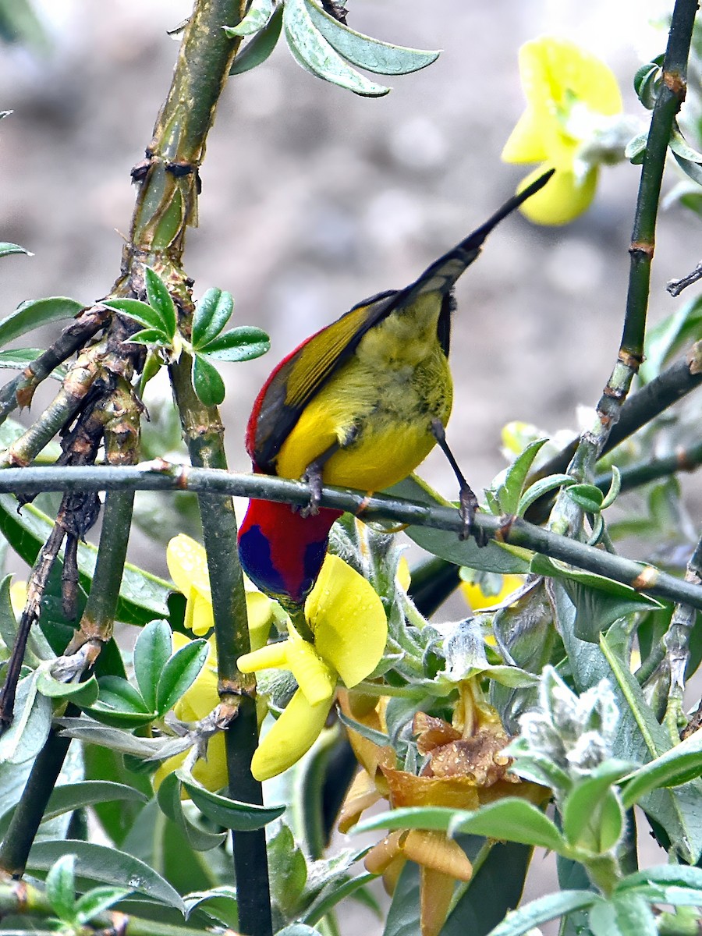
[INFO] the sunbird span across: 4.5 centimeters
